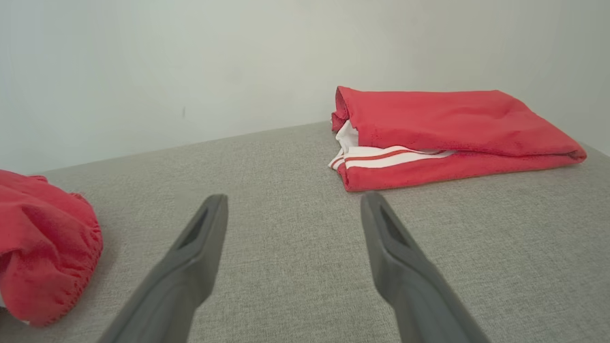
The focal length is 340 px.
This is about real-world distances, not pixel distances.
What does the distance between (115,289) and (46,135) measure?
0.510 m

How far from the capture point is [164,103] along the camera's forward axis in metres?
0.583

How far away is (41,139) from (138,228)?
0.464m

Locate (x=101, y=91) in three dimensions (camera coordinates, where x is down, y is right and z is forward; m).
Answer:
(-0.134, -0.338, 0.562)

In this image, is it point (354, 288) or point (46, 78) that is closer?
point (354, 288)

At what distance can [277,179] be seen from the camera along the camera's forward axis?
0.317m

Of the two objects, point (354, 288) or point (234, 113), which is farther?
point (234, 113)

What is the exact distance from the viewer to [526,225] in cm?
23.1

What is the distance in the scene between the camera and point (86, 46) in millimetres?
532

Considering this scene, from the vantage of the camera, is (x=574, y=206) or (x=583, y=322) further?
(x=574, y=206)

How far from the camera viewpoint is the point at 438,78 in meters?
0.618

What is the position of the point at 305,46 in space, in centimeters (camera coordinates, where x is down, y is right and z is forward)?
(-20.8, -0.1, 57.1)

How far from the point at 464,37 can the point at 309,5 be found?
0.274 metres

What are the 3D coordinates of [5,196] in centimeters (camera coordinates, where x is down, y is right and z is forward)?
(1.5, -18.0, 19.6)

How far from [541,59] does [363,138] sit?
1.736ft

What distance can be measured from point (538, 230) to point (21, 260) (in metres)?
0.323

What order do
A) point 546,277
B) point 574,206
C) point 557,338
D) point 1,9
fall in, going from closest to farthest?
point 557,338 < point 546,277 < point 574,206 < point 1,9

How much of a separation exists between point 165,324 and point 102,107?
61.4 centimetres

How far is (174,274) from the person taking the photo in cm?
7.6

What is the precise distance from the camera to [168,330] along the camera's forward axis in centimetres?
6.5

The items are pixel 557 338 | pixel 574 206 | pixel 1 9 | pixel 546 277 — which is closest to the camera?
pixel 557 338

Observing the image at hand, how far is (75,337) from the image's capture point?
187 mm

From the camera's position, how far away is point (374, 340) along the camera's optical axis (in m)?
0.170
